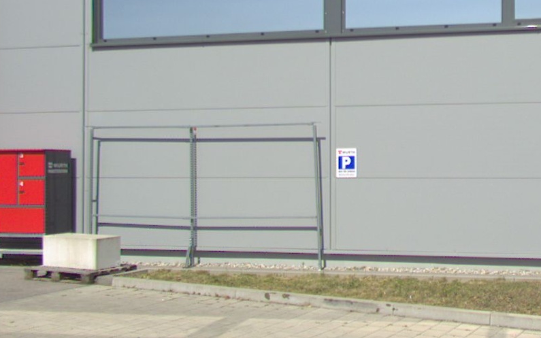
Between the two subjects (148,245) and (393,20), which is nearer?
(393,20)

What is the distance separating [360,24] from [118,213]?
4595 mm

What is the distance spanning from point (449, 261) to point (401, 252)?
0.68 metres

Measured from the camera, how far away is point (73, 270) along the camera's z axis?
9457 millimetres

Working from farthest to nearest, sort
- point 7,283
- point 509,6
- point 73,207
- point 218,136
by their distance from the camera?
point 73,207 > point 218,136 > point 7,283 > point 509,6

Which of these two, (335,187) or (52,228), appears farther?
(52,228)

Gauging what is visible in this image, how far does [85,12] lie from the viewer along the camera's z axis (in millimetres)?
11207

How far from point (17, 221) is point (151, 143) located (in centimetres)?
217

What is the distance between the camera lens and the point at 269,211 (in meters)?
10.1

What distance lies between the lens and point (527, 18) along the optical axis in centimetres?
875

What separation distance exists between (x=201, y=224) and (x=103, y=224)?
1.63 metres

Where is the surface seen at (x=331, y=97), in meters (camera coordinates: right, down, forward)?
(0.87, -0.99, 9.71)

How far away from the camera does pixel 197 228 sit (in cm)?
1046

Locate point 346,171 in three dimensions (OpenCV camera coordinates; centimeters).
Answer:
(109, 3, 959)

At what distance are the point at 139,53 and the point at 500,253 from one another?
20.0ft

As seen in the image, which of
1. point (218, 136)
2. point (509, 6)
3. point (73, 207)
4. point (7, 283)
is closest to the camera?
point (509, 6)

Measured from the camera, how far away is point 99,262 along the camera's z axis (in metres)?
9.42

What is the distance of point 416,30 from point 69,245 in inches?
211

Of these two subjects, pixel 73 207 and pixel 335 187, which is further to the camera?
pixel 73 207

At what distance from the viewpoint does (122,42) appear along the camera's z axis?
1108 cm

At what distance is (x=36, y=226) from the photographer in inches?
423

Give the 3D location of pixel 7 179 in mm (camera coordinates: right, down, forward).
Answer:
(-3740, 141, 10934)

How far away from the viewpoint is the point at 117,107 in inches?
434
